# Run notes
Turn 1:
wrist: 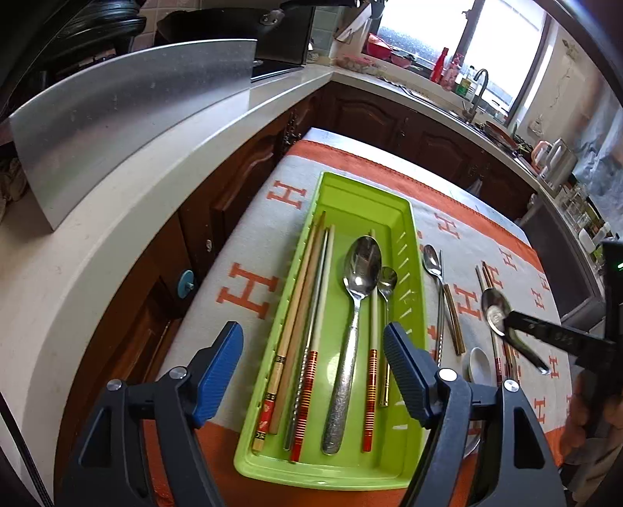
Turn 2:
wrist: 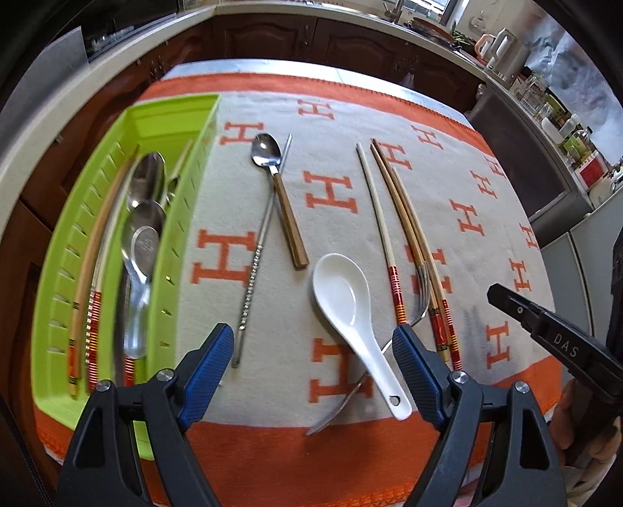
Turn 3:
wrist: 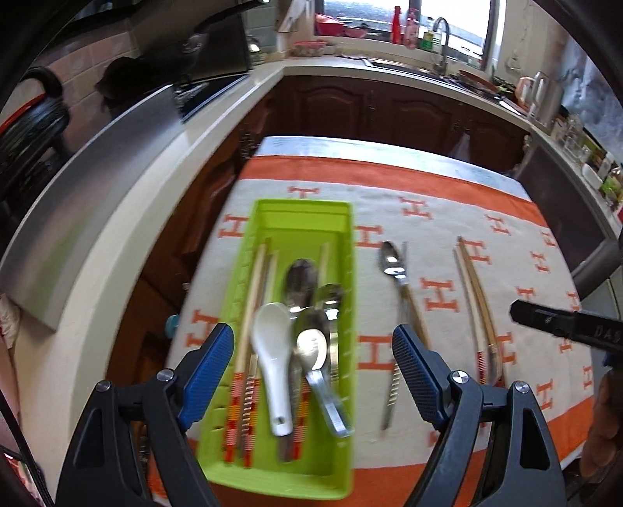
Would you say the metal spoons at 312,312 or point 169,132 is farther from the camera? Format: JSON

{"result": "point 169,132"}

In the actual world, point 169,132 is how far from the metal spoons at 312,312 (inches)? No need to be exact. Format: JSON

{"result_in": 13}

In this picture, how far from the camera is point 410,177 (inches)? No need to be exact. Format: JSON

{"result_in": 15}

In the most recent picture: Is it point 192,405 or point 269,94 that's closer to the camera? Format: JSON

{"result": "point 192,405"}

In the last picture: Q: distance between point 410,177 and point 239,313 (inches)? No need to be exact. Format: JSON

{"result_in": 14}

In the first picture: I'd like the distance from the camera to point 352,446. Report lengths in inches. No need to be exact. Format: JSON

{"result_in": 6}

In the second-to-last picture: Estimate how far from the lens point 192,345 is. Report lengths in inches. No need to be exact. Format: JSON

{"result_in": 6}

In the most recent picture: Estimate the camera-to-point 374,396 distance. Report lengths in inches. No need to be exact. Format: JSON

{"result_in": 8}

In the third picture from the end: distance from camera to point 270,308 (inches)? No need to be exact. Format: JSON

{"result_in": 8}

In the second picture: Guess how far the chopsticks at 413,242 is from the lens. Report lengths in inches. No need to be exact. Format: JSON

{"result_in": 8}

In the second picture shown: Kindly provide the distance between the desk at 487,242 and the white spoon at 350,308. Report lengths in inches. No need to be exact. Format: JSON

{"result_in": 8}

